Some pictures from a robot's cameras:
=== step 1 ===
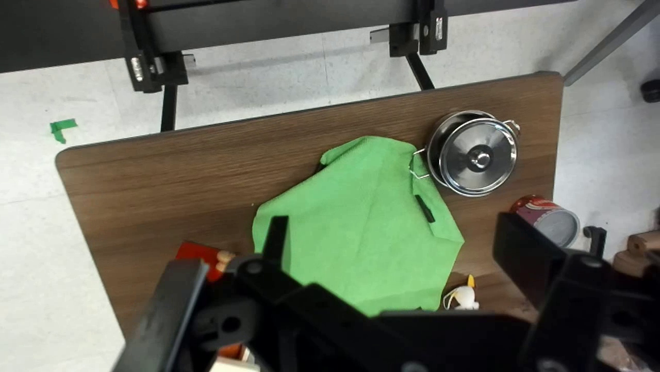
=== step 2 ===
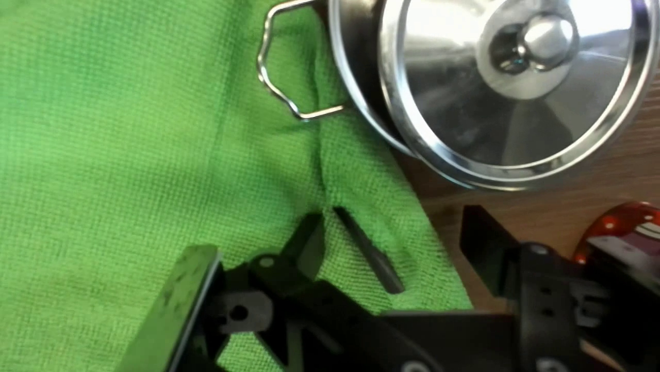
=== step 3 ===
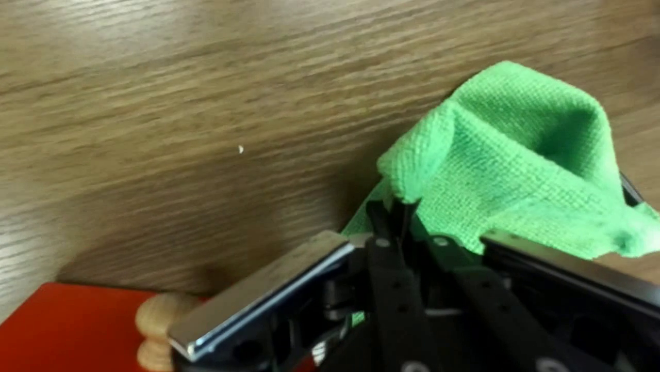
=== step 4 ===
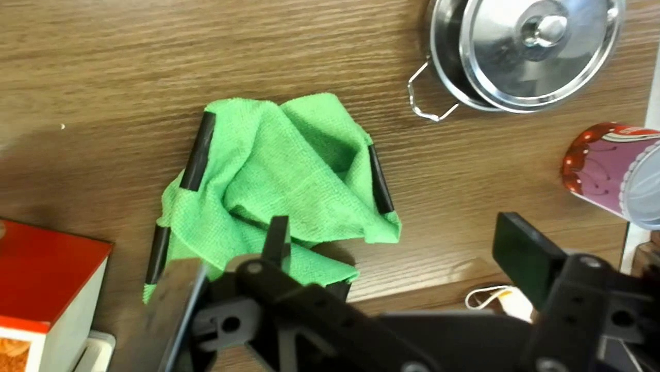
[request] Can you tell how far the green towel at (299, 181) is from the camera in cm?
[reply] ~24.9 cm.
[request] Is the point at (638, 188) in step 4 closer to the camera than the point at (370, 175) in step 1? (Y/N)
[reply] Y.
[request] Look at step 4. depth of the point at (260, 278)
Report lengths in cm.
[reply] ~10.9 cm.
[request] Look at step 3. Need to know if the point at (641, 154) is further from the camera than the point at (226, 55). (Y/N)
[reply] Y.
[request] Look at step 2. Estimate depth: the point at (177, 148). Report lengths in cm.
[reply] ~13.6 cm.
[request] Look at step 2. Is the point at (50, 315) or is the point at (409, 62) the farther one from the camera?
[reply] The point at (50, 315).
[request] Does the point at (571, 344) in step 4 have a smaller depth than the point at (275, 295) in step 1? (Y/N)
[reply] Y.
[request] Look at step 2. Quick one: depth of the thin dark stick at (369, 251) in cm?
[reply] ~15.1 cm.
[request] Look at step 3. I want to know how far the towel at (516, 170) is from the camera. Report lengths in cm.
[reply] ~16.3 cm.
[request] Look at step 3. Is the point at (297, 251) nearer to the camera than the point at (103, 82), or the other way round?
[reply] The point at (297, 251).
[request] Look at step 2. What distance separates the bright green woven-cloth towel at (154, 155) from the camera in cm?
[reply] ~13.5 cm.
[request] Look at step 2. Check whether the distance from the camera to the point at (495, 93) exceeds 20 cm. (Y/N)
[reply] N.
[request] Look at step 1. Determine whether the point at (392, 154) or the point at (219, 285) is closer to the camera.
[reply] The point at (219, 285).
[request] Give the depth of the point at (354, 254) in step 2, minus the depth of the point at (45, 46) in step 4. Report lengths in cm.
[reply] -6.9 cm.
